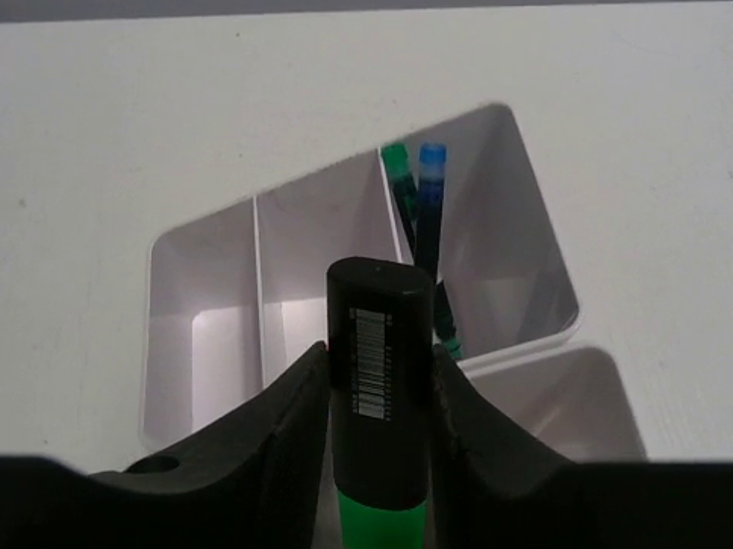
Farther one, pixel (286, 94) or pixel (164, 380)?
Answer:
The more distant is pixel (286, 94).
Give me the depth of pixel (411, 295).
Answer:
4.9 in.
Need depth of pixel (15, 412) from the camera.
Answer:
The camera is 11.4 in from pixel (15, 412).
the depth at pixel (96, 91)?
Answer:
Somewhere near 15.6 in.
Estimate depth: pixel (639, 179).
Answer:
14.6 in from the camera.
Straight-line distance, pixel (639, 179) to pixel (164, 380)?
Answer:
My estimate is 11.9 in.
